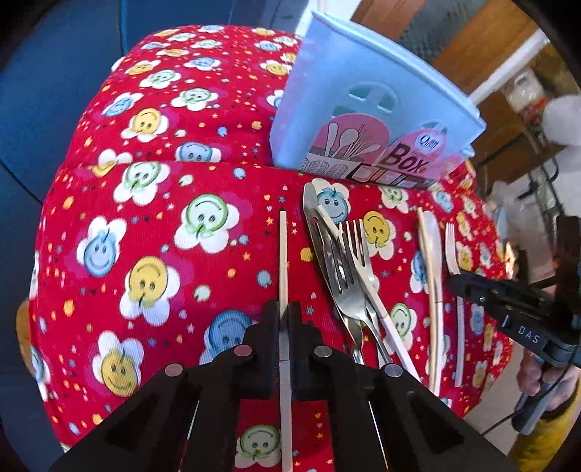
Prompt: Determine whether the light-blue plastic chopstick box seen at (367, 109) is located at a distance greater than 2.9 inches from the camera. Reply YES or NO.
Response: YES.

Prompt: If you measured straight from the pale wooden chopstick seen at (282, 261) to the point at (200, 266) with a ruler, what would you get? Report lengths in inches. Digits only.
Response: 1.9

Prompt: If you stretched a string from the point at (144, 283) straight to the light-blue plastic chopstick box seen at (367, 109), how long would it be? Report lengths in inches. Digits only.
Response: 6.4

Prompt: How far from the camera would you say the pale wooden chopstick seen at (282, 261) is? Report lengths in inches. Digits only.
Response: 5.2

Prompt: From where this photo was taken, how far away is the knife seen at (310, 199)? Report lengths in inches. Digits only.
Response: 5.8

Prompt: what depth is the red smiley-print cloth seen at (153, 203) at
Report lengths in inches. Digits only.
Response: 4.8

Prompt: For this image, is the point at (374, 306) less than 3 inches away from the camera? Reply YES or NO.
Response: NO.

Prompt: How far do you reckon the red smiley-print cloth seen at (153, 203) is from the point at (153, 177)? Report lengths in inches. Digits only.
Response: 0.8

